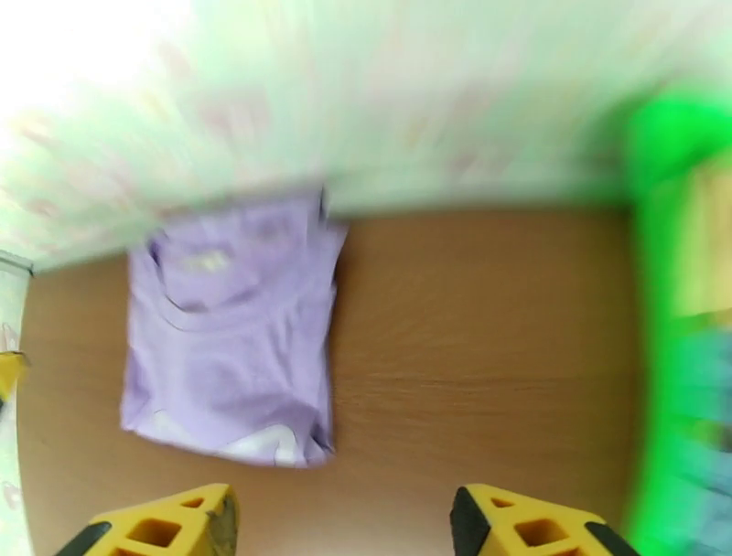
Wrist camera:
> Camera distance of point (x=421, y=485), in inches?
9.6
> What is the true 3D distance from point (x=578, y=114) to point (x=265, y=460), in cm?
32.5
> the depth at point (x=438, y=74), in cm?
19.5
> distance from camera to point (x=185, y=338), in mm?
288
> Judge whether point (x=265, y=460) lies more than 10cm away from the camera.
Yes
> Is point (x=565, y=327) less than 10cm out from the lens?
No
